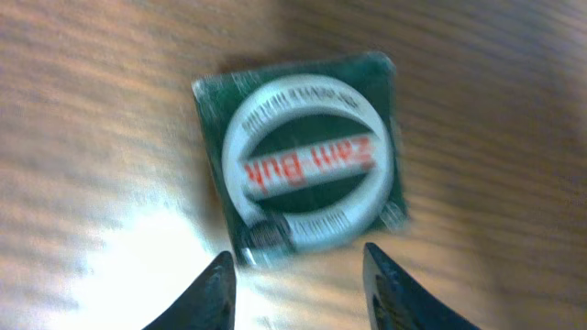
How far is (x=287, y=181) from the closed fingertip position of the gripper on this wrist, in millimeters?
29

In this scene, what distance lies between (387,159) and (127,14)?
4.12 inches

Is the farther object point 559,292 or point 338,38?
point 559,292

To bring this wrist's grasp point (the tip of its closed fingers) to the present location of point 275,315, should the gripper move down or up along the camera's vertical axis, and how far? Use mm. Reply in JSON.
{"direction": "down", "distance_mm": 31}

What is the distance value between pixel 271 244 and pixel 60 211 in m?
0.08

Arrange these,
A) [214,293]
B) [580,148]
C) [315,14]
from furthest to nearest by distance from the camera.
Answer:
1. [580,148]
2. [315,14]
3. [214,293]

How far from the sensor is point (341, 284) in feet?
0.44

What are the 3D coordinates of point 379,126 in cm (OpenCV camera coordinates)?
(3.0, -1.2, 10.0)

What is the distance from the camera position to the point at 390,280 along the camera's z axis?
0.07 meters

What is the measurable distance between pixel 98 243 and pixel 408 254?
0.13m

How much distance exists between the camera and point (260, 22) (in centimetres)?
11.3

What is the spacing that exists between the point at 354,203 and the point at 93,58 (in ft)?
0.34

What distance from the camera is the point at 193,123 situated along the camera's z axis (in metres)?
0.11

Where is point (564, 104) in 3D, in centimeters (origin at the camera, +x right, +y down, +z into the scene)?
(13.4, -2.9, 14.5)

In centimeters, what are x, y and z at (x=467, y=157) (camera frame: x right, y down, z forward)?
(8.2, -0.3, 13.8)

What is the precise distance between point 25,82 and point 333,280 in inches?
5.49

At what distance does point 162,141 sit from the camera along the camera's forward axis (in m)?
0.11

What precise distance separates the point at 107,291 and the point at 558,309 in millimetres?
222

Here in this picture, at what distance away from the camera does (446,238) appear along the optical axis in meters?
0.14

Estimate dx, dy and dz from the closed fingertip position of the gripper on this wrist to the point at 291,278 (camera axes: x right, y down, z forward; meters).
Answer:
(0.000, 0.015, 0.033)

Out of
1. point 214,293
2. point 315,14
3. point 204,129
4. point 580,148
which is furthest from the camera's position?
point 580,148

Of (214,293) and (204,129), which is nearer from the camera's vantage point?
(214,293)

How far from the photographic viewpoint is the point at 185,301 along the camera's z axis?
0.07 m

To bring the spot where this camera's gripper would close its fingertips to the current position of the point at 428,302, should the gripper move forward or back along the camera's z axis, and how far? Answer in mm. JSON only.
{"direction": "back", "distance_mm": 34}

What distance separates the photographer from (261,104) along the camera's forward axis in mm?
93

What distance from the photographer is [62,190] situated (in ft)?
0.35
